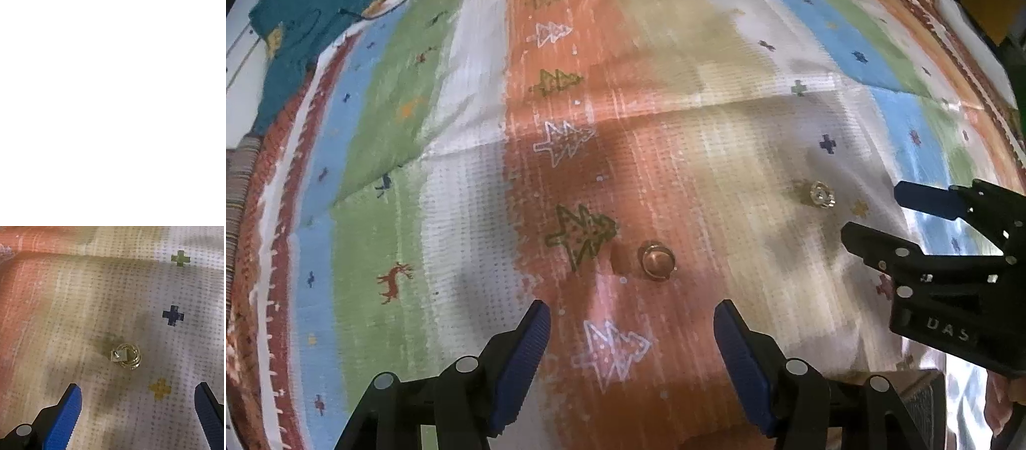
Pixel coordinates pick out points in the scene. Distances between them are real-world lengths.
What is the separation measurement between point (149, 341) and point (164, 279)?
0.05 metres

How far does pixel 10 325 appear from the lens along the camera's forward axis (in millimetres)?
179

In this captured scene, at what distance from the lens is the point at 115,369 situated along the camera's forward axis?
0.504 feet

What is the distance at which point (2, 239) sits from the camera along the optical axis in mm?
218

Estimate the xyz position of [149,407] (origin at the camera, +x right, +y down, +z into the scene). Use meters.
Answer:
(0.025, 0.048, 0.140)

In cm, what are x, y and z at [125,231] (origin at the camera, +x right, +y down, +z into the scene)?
(1.1, -10.3, 19.2)

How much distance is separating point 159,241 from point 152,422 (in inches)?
6.10

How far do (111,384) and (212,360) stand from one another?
7.6cm

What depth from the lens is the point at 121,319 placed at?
16.5cm

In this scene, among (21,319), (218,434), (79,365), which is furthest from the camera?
(21,319)

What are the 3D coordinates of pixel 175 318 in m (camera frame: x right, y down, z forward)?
(0.048, -0.015, 0.158)

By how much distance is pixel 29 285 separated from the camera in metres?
0.19

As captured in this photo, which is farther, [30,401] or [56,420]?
[30,401]

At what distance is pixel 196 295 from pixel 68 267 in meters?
0.12

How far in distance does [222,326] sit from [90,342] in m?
0.10

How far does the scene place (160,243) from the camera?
181 millimetres

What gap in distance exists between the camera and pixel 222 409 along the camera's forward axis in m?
0.09

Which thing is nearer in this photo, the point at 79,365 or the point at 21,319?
the point at 79,365

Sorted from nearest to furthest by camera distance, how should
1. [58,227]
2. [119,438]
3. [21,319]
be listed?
[119,438] → [21,319] → [58,227]

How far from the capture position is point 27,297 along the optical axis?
18.6cm

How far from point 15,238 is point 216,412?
0.26 metres

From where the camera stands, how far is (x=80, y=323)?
0.557 feet

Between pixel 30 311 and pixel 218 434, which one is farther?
pixel 30 311
